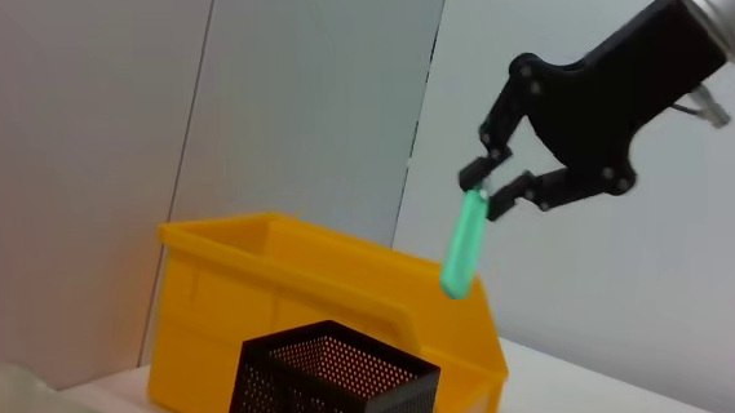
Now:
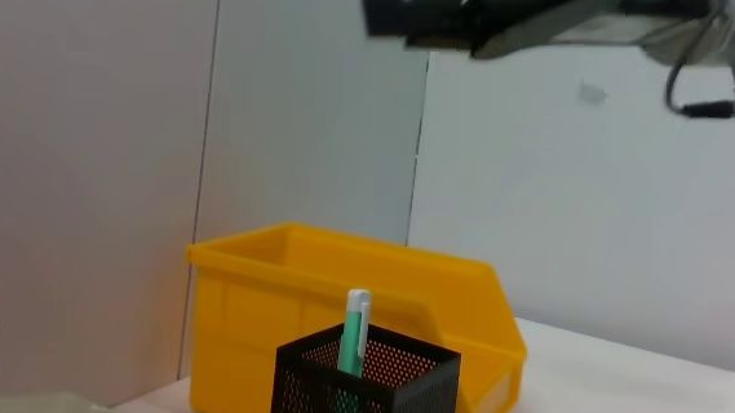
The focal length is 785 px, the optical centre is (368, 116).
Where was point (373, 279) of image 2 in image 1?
[354, 279]
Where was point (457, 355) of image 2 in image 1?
[436, 369]
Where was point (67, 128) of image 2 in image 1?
[43, 85]
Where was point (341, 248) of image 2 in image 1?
[324, 244]
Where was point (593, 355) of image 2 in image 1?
[574, 383]
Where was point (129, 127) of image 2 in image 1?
[111, 92]
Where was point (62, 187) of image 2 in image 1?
[32, 148]
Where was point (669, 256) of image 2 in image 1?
[662, 287]
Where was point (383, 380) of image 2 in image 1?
[354, 388]
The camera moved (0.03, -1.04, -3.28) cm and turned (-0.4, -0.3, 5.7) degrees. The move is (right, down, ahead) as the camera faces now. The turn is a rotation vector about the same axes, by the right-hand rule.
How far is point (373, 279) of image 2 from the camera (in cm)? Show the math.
In image 1: (354, 279)
Lens distortion: small
Corrected for the turn = (354, 279) rotated by (0.4, 0.3, -5.7) degrees = (374, 274)
Shift in y = 274 - 279 = -5 px, too small to triangulate
Depth ≈ 63.3 cm
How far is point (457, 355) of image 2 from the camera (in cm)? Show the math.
In image 1: (436, 369)
Lens distortion: small
Corrected for the turn = (436, 369) rotated by (0.4, 0.3, -5.7) degrees = (464, 355)
Shift in x = 464 - 457 = 7 px, too small to triangulate
Depth ≈ 42.3 cm
